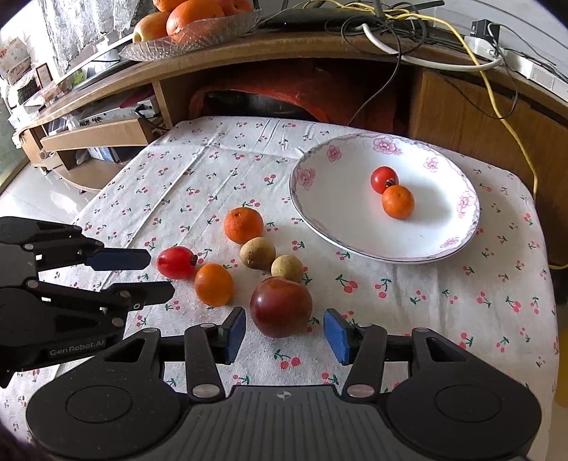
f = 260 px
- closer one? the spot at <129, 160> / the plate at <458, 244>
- the plate at <458, 244>
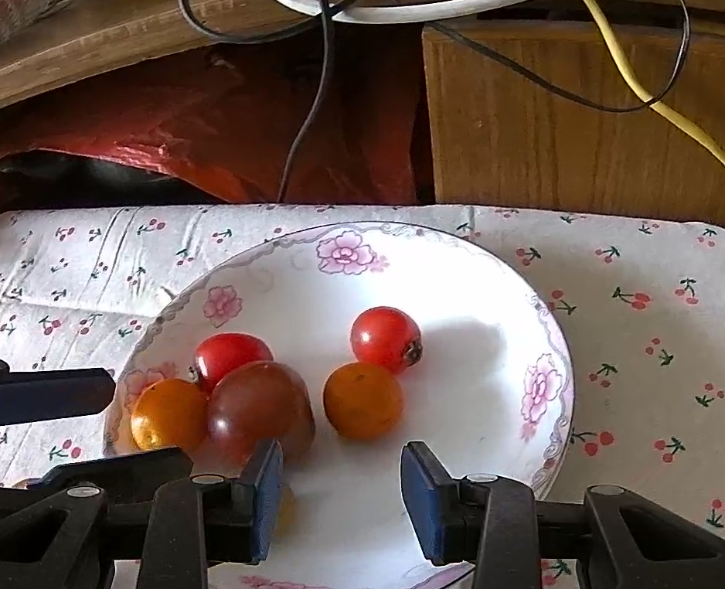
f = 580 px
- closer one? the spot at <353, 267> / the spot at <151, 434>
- the spot at <151, 434>
